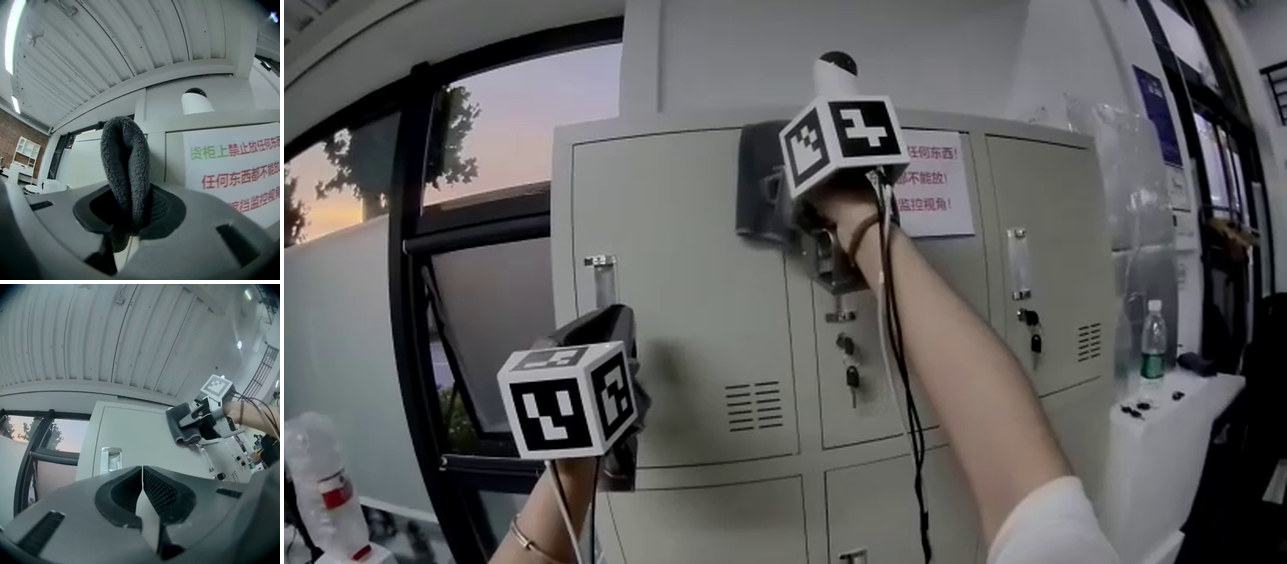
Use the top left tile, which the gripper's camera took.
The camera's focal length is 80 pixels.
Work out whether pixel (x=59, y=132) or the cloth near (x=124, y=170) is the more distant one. Pixel (x=59, y=132), it's more distant.
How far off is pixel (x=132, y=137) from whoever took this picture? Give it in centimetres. About 6.9 centimetres.
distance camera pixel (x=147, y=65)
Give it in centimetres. It's about 81.1 centimetres away.
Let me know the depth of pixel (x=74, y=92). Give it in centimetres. Maybe 114.4 centimetres.
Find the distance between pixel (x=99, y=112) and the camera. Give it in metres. About 1.327 metres.
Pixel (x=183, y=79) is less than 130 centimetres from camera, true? Yep.
